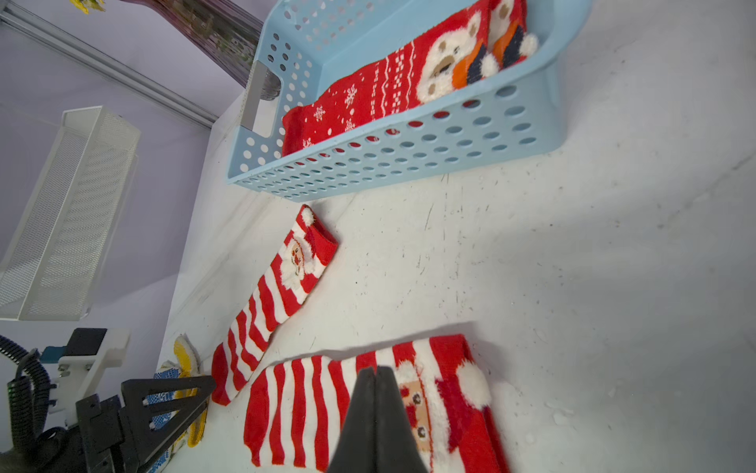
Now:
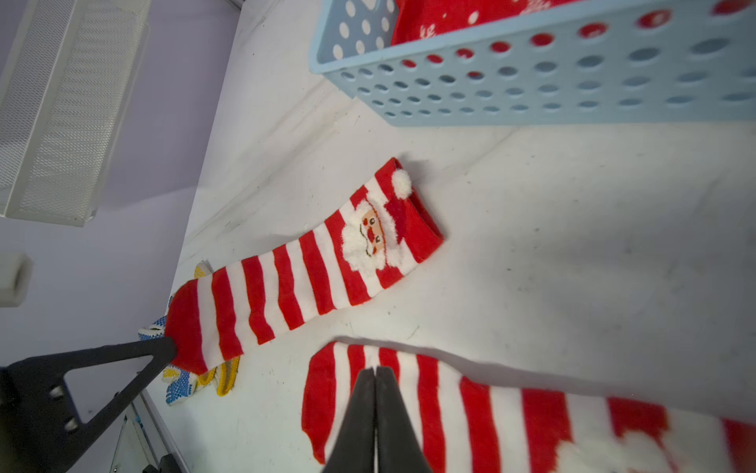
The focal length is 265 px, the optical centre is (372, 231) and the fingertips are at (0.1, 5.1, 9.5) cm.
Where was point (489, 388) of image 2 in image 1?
[341, 362]
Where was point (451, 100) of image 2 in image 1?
[328, 181]
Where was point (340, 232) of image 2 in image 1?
[279, 267]
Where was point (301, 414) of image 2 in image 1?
[244, 432]
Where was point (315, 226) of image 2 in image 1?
[265, 271]
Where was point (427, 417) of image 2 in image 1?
[317, 399]
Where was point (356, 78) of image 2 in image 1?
[259, 180]
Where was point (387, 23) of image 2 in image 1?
[281, 142]
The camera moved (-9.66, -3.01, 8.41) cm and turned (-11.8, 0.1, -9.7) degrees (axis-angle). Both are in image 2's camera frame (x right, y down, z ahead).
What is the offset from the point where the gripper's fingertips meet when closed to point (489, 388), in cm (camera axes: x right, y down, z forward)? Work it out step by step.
Same point in image 1: (341, 362)
Lens distortion: small
Without the rotation = (341, 362) rotated by (11.8, -0.1, 9.7) degrees = (327, 293)
Shift in x = 327 - 489 = -162 px
Pixels from centre = 327 - 372 = -45 px
Depth = (focal length * move right - pixels from centre * move ahead) / shift = (265 * (-9.66) - (-45) * 8.41) / (-162) = (-2559.9 - (-378.45)) / (-162) = -2181.45 / (-162) = 13.5 cm
Right of the camera ≈ 6.0 cm
Down from the camera ≈ 7.5 cm
Offset = (right, down, depth) - fingertips = (6.0, 7.5, 13.5) - (0.1, 5.1, 9.5) = (5.9, 2.4, 4.0) cm
If I closed now, would that point be between the fingertips? no
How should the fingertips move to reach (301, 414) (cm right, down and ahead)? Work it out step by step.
Same point in image 1: (244, 432)
Lens distortion: small
Without the rotation = (244, 432) rotated by (11.8, -0.1, 9.7) degrees = (233, 336)
Shift in y = 336 - 414 = -78 px
Pixels from centre = 336 - 231 = 105 px
Depth = (focal length * move down - pixels from centre * move ahead) / shift = (265 * (-3.01) - 105 * 8.41) / (-78) = (-797.65 - 883.05) / (-78) = -1680.7 / (-78) = 21.5 cm
Right of the camera ≈ -5.8 cm
Down from the camera ≈ 13.8 cm
Offset = (right, down, depth) - fingertips = (-5.8, 13.8, 21.5) - (0.1, 5.1, 9.5) = (-5.9, 8.7, 12.0) cm
If I closed now, would that point be between the fingertips? no
